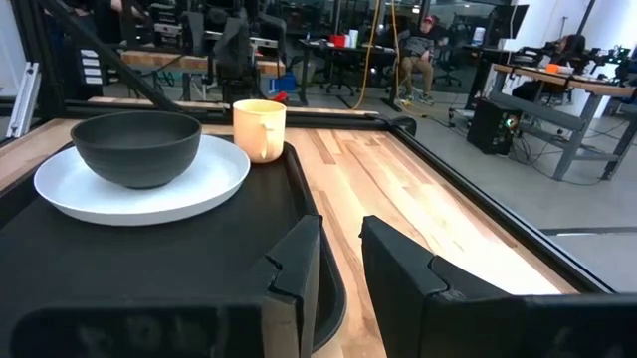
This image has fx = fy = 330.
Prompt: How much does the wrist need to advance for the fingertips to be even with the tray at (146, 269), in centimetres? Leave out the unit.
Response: 15.8

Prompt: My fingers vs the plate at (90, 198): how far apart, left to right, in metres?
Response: left 0.282

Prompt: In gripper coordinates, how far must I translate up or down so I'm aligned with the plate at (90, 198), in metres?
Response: down 0.100

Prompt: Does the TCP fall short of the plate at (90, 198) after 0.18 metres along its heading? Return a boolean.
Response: True

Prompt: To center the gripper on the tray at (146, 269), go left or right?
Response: left

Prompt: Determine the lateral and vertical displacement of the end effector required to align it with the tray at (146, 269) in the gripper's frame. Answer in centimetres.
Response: left 17.1 / down 13.0

